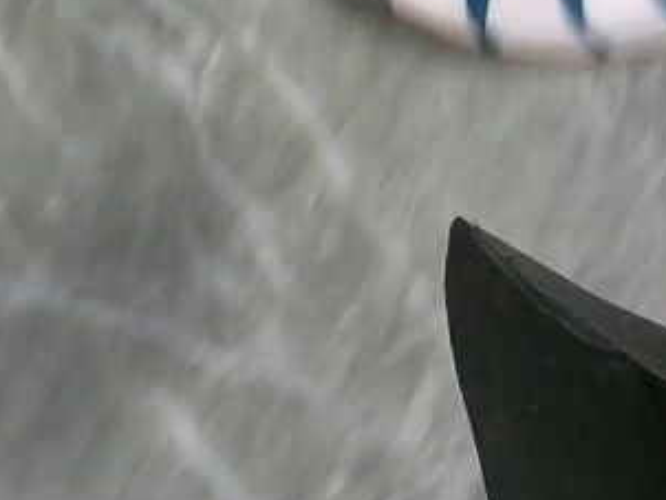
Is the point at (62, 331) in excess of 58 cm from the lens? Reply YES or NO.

NO

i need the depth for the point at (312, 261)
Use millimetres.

249 mm

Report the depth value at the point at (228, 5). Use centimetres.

21.7 cm

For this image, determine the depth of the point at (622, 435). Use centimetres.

8.9 cm

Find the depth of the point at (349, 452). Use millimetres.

275 mm

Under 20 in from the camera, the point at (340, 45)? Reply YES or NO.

YES

